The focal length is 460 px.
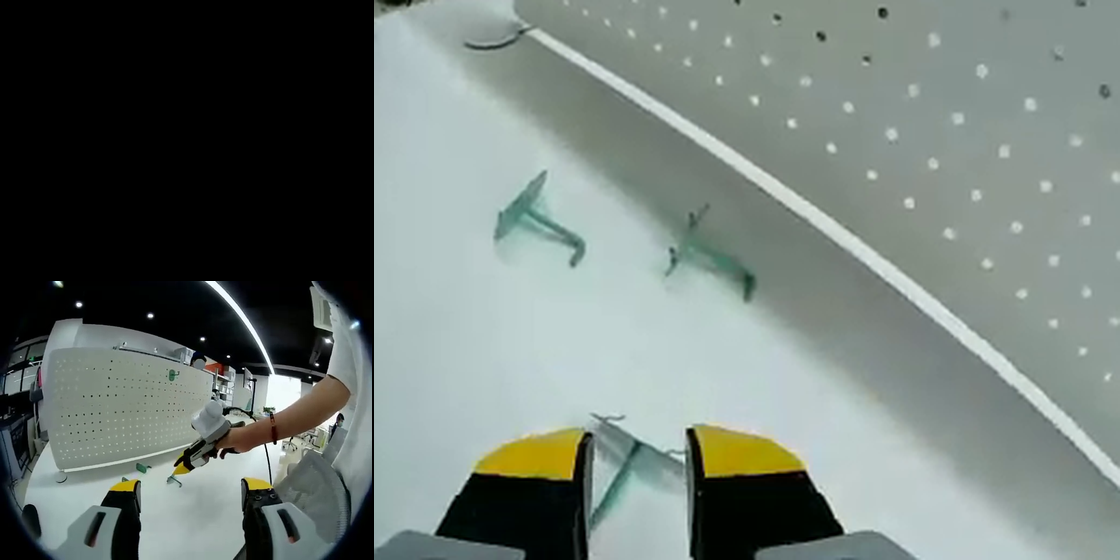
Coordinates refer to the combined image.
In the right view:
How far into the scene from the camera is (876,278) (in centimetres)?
25.3

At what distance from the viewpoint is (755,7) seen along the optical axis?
20.7 cm

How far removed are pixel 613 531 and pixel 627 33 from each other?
0.288 metres

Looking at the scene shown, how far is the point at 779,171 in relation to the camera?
0.862 feet

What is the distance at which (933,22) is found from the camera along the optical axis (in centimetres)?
16.3

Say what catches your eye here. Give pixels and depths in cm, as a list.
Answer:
- small green hook (632, 448): 16.2 cm
- white pegboard (915, 7): 16.3 cm

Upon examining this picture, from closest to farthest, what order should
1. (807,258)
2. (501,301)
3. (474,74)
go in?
(501,301)
(807,258)
(474,74)

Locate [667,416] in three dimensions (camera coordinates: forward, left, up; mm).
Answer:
(175, 30, -55)

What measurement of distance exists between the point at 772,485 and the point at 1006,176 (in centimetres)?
17.0

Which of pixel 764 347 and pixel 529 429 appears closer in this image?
pixel 529 429

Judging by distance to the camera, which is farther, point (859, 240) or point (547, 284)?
point (859, 240)

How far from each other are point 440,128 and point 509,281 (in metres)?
0.140

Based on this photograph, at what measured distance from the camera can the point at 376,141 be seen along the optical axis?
21.2 centimetres

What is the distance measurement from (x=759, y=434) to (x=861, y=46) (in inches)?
6.91

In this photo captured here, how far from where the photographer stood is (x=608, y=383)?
0.576 ft

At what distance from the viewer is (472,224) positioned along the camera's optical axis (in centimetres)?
20.1

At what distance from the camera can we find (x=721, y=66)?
0.794ft

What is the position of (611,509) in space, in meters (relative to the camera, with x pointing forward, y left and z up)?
(0.147, 0.044, -0.085)
